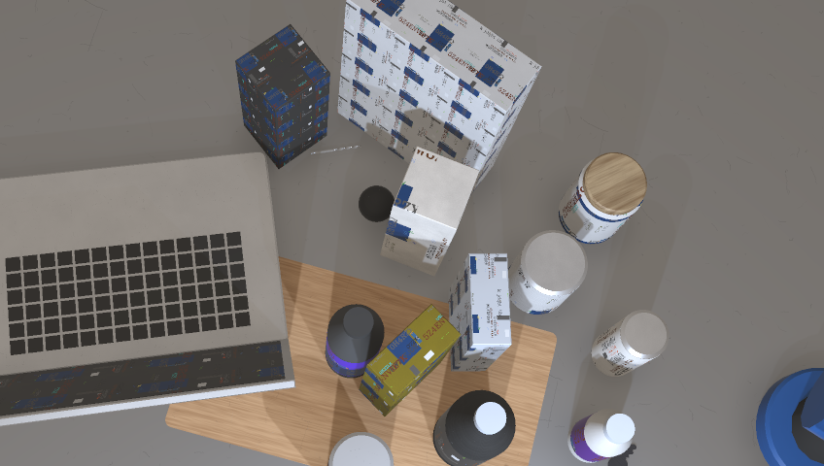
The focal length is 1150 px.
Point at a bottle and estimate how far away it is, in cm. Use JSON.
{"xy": [474, 429], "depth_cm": 112.4}
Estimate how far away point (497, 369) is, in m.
1.318
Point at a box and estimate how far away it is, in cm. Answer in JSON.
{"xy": [428, 211], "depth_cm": 115.0}
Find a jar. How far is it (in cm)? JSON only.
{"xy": [602, 197], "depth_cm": 124.8}
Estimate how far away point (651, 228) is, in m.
1.382
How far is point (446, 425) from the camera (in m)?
1.168
